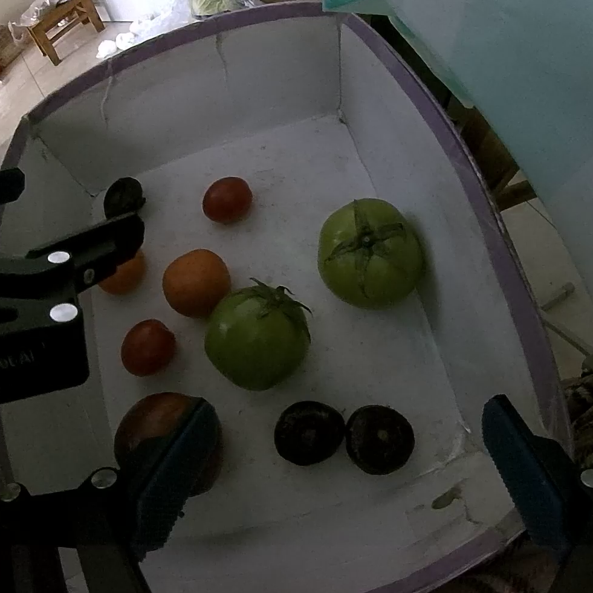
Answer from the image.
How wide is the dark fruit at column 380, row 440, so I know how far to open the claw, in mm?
38
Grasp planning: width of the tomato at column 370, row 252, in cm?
5.7
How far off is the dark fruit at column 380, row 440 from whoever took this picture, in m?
0.194
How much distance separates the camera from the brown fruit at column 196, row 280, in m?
0.211
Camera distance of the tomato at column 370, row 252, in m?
0.197
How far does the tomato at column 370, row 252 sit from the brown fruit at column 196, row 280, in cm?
10.6
